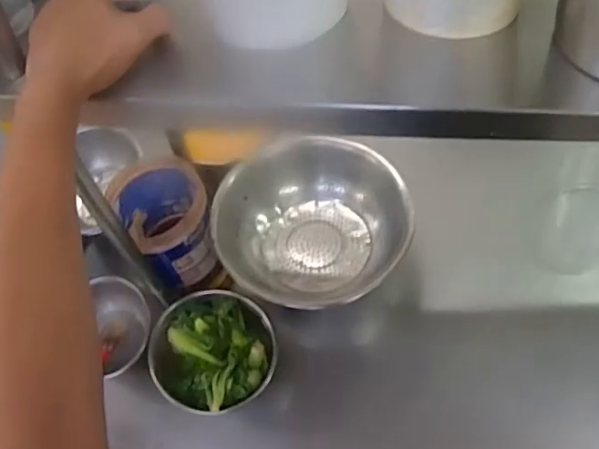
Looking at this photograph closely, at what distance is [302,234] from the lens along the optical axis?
0.79m

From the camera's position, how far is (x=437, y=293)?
78.5cm

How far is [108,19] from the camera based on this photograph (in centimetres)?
37.4

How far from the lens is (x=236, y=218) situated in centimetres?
75.2

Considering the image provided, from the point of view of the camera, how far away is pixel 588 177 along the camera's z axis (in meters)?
0.77

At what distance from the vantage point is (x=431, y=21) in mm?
371

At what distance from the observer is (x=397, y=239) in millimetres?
741

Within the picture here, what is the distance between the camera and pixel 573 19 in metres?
0.33

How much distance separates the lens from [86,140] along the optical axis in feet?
3.00
